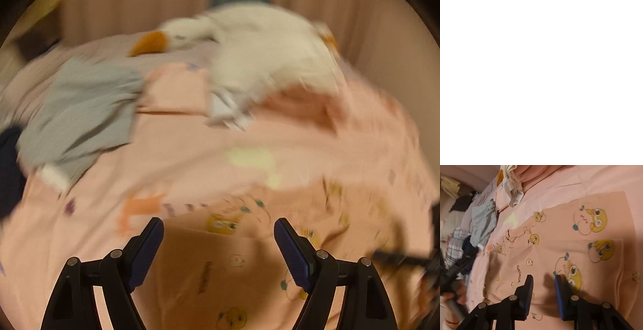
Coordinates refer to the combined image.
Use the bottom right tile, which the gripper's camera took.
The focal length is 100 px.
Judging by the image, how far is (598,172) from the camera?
4.79 inches

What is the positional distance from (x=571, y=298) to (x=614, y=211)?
105mm

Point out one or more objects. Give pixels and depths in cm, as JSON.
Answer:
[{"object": "peach cartoon-print garment", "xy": [578, 249], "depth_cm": 11.4}]

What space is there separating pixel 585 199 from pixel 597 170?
72 millimetres

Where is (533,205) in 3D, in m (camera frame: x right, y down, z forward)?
(-0.019, -0.099, 0.230)

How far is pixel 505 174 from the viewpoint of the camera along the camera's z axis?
0.238 meters

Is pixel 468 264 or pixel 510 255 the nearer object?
pixel 510 255

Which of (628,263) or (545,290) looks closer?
(628,263)

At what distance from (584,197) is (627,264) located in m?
0.109

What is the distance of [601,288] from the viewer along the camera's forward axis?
8.1cm

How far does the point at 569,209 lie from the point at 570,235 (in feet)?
0.147

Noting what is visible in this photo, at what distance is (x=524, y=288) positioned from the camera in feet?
0.310

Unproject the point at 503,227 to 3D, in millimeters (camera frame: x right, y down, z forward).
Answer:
(-125, -65, 322)

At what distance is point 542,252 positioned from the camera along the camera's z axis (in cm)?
16.1

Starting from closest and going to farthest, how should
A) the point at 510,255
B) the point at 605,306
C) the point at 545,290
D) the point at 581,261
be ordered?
the point at 605,306 → the point at 581,261 → the point at 545,290 → the point at 510,255

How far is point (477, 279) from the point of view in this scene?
0.402 meters

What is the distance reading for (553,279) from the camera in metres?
0.128

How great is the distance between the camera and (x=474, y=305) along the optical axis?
1.237ft
